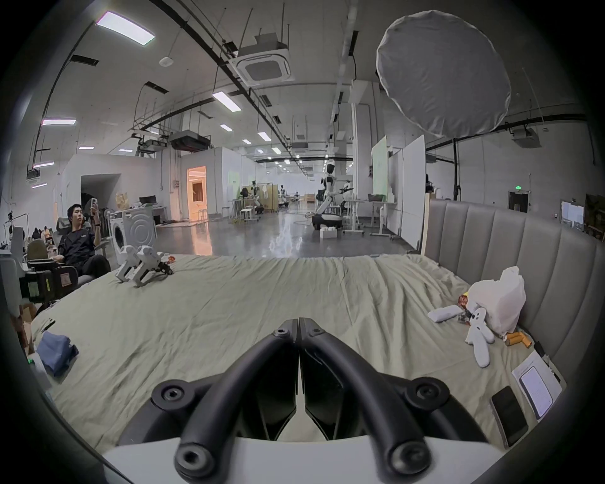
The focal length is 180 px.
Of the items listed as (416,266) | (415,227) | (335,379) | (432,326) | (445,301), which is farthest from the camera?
(415,227)

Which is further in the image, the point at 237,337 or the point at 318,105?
the point at 318,105

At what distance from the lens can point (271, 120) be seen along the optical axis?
602.6 centimetres

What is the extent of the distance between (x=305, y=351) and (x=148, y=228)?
3.026 m

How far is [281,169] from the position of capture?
22.205 feet

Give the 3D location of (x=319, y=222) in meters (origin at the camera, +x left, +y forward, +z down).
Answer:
(-0.363, 3.997, -0.450)

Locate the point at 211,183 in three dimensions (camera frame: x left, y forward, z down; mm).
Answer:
(3568, 6216, -2305)

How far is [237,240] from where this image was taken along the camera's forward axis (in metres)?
3.566

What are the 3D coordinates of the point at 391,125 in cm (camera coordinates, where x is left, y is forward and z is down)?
(-318.1, 500.9, -418.6)

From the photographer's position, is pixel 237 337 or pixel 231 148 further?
pixel 231 148

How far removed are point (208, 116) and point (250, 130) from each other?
73.18 inches

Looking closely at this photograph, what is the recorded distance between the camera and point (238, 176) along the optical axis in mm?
6819

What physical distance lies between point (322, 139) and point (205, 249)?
6.273 m

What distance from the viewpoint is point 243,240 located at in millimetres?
3557

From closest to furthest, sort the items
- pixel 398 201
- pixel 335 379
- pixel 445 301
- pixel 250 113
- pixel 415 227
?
pixel 335 379
pixel 445 301
pixel 415 227
pixel 398 201
pixel 250 113

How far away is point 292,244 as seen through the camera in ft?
10.559

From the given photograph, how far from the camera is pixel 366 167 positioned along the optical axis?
506.8cm

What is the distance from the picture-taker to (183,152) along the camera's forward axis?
5.907 meters

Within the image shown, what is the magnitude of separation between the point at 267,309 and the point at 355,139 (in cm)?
592.7

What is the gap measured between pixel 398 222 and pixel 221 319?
3.561m

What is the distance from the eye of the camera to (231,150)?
6.370m

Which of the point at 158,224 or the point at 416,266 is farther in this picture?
the point at 158,224

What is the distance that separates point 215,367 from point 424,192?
2778 mm
